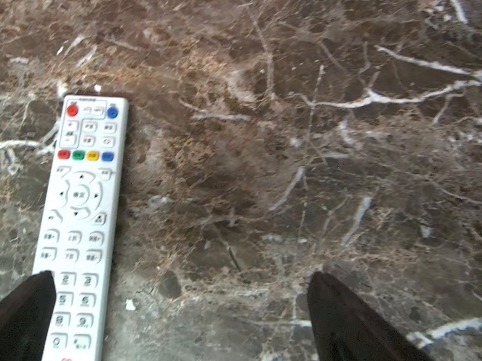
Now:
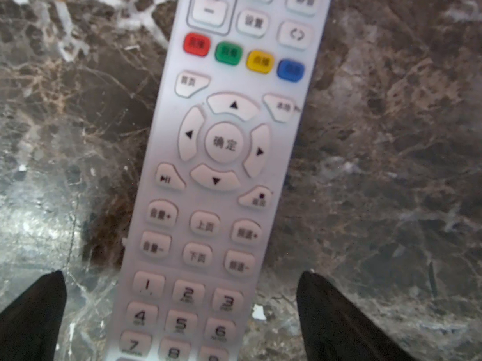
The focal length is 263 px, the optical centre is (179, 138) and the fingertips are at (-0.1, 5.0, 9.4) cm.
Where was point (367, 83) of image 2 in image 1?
[163, 155]
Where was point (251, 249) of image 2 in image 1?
[98, 246]
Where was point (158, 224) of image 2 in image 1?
[48, 242]
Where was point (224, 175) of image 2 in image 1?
[80, 210]
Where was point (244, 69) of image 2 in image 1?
[86, 160]
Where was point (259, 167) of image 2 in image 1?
[96, 203]
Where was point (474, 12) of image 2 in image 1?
[206, 113]
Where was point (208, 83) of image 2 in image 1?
[69, 169]
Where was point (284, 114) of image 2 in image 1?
[106, 176]
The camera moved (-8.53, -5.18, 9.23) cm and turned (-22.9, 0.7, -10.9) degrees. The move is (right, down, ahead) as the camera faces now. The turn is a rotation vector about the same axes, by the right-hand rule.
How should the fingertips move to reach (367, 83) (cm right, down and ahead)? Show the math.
Same point in image 1: (163, 155)
Lens distortion: small
Corrected for the turn = (163, 155) rotated by (22.9, -0.7, 10.9) degrees = (166, 43)
Parallax in x = 166 - 367 = -201 px
Pixels from centre = 166 - 179 = -13 px
Depth = (focal length * move right - pixels from centre * move ahead) / parallax = (263 * (-8.53) - (-13) * 9.23) / (-201) = (-2243.39 - (-119.99)) / (-201) = -2123.4 / (-201) = 10.6 cm
Right of the camera = (x - centre x) * depth / focal length = (367 - 179) * 10.6 / 263 = 7.6 cm
Down from the camera = (y - centre y) * depth / focal length = (83 - 138) * 10.6 / 263 = -2.2 cm
From the fingertips = (right, down, depth) - fingertips = (7.6, -2.2, 10.6) - (-0.1, 5.0, 9.4) = (7.7, -7.2, 1.2) cm
Between the fingers? no
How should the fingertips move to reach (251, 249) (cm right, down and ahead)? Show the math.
Same point in image 1: (98, 246)
Lens distortion: small
Corrected for the turn = (98, 246) rotated by (22.9, -0.7, 10.9) degrees = (92, 120)
Parallax in x = 92 - 251 = -159 px
Pixels from centre = 92 - 179 = -87 px
Depth = (focal length * move right - pixels from centre * move ahead) / parallax = (263 * (-8.53) - (-87) * 9.23) / (-159) = (-2243.39 - (-803.01)) / (-159) = -1440.38 / (-159) = 9.1 cm
Right of the camera ≈ 2.5 cm
Down from the camera ≈ 3.6 cm
From the fingertips = (right, down, depth) - fingertips = (2.5, 3.6, 9.1) - (-0.1, 5.0, 9.4) = (2.6, -1.4, -0.3) cm
Between the fingers? maybe
